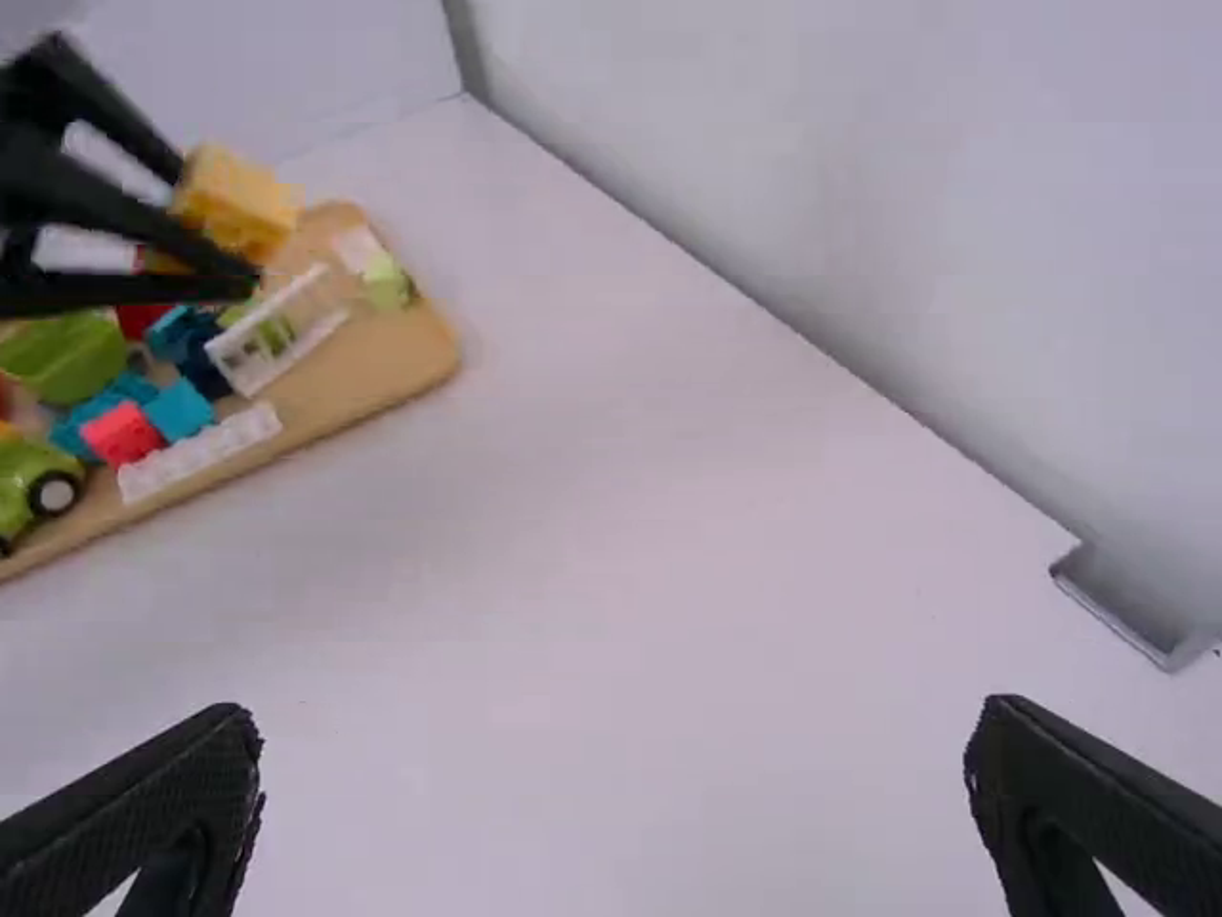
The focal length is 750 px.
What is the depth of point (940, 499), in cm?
39.1
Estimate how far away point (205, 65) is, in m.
0.651
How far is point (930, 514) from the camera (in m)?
0.385
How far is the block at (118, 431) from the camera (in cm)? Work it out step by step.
True size ≈ 3.1 cm
Edges: (108, 413), (134, 459)
Size in the image = √((134 - 108)² + (459 - 413)²) = 53 px
Distance from the camera = focal length · true size / size in the image = 750 · 3.1 / 53 = 43.9 cm
